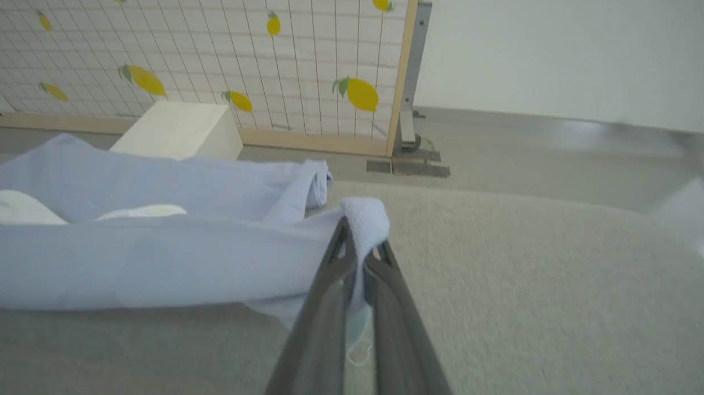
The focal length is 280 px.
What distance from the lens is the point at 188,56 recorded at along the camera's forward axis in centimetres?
68.2

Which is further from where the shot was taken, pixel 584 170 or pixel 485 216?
pixel 584 170

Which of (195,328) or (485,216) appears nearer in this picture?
(195,328)

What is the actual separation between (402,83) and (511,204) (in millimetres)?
475

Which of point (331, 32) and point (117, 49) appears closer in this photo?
point (331, 32)

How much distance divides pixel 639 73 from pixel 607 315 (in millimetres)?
937

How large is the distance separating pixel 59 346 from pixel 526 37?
39.94 inches

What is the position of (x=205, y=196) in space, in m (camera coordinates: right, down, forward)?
(-0.145, -0.001, 0.275)

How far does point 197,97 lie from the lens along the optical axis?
0.772 meters

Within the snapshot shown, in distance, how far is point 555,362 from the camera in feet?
0.628

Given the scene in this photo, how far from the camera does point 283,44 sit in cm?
63.9

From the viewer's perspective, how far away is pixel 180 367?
0.590 ft

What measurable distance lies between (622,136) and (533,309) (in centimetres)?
110.3

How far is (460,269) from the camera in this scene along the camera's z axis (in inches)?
9.39

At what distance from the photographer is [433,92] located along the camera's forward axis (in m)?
0.873

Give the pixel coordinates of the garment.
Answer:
[157, 260]

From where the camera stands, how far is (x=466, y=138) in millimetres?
938

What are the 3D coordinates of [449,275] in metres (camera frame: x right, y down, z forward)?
(0.082, 0.065, 0.234)
